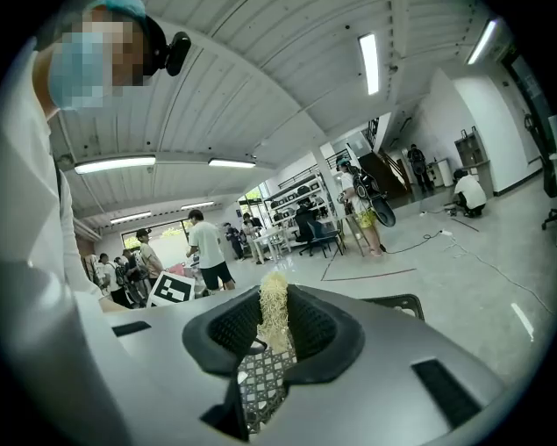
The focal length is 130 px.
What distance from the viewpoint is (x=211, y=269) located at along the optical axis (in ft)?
5.54

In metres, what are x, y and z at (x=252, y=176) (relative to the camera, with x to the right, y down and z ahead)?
(-0.925, -1.621, 4.457)

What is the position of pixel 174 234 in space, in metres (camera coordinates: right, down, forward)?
(-4.175, 0.497, 4.537)

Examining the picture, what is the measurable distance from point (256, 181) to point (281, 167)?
3.570ft

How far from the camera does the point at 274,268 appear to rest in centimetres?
295.2

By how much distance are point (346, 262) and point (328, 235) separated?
670 mm

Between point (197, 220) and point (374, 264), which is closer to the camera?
point (374, 264)

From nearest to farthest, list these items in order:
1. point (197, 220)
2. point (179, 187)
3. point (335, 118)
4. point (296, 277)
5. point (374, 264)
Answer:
point (374, 264) → point (197, 220) → point (296, 277) → point (335, 118) → point (179, 187)

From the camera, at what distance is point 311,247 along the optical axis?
311.3cm

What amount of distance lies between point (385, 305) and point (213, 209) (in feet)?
19.38

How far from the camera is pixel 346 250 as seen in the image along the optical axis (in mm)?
2404

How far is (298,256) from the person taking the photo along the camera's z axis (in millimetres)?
3164

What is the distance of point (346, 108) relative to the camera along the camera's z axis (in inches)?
87.38

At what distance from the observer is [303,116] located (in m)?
2.08

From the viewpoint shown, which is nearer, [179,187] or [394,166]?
[179,187]

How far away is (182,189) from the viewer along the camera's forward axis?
3247mm

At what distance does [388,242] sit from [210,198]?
539.2 cm

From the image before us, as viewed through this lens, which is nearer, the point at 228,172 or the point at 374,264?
the point at 374,264

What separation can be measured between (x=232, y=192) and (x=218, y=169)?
1694 millimetres

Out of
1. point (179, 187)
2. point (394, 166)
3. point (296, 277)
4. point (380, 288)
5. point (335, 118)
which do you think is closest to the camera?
point (380, 288)

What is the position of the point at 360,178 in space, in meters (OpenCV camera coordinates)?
(1.109, -0.597, 1.586)

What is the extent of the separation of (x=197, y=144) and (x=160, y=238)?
13.797 feet

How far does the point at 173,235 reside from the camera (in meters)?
4.47
